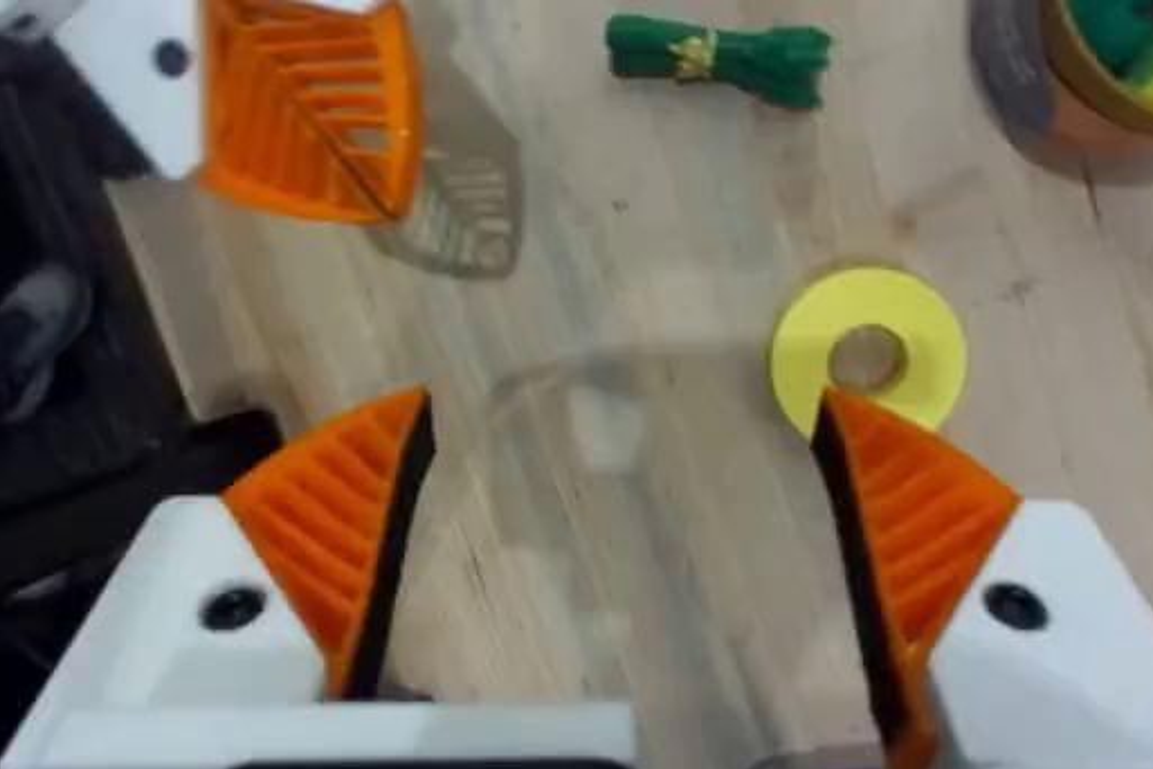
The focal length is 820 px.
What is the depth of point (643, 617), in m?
0.416
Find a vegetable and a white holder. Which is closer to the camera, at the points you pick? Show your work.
Vegetable: pixel (722, 55), depth ≈ 36.6 cm
White holder: pixel (140, 52), depth ≈ 22.5 cm
Depths: 22.5 < 36.6
Closer: white holder
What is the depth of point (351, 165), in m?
0.237
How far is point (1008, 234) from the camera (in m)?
0.387
